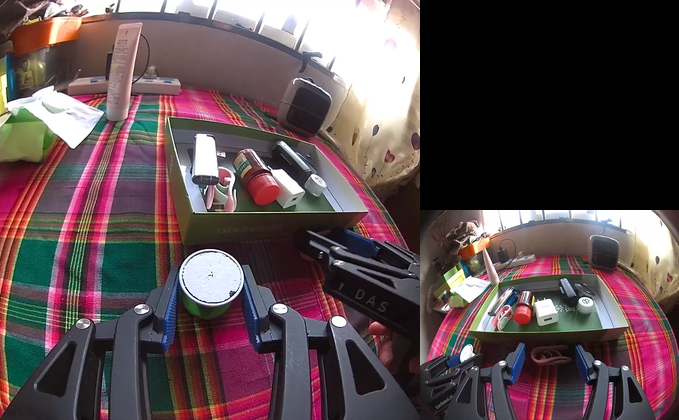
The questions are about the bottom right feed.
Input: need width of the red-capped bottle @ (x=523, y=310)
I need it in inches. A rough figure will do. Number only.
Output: 1
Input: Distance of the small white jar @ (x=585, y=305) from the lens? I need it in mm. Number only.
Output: 157
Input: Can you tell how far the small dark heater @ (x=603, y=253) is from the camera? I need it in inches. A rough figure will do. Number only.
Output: 10
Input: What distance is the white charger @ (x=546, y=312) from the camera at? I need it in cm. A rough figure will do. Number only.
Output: 15
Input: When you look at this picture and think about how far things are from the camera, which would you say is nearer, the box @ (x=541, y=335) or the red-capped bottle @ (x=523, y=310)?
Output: box
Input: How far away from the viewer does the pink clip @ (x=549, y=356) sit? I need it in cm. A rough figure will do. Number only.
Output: 12
